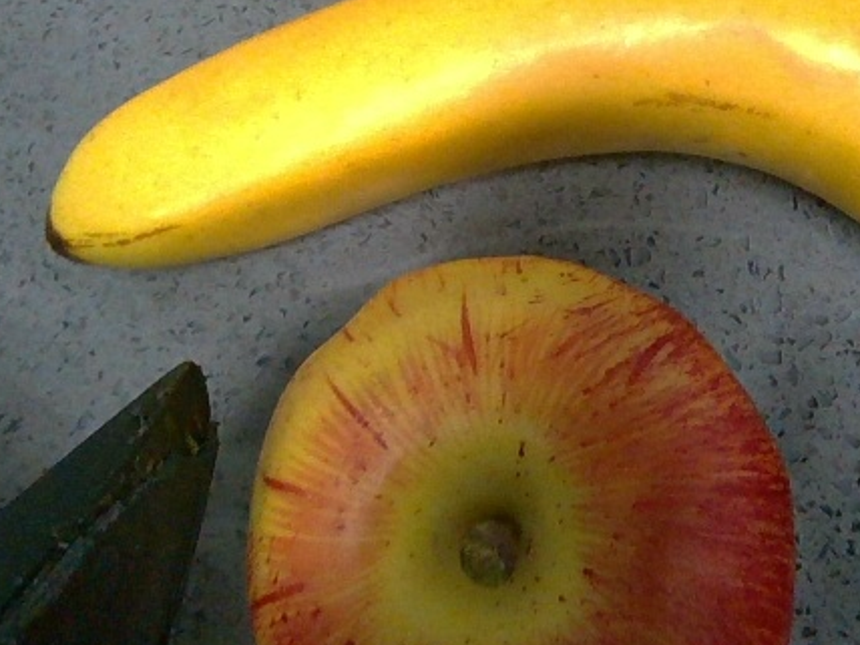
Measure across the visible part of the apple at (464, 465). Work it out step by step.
True size ≈ 6.0 cm
Endpoints: (260, 465), (782, 465)
Size in pixels = 782 - 260 = 522 px
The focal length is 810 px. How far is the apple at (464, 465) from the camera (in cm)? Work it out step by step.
Distance = focal length * true size / size in pixels = 810 * 6.0 / 522 = 9.3 cm
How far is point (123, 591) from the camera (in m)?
0.077
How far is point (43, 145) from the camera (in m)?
0.190
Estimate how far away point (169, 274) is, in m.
0.173
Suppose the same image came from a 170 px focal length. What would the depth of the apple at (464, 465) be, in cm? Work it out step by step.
Distance = focal length * true size / size in pixels = 170 * 6.0 / 522 = 2.0 cm
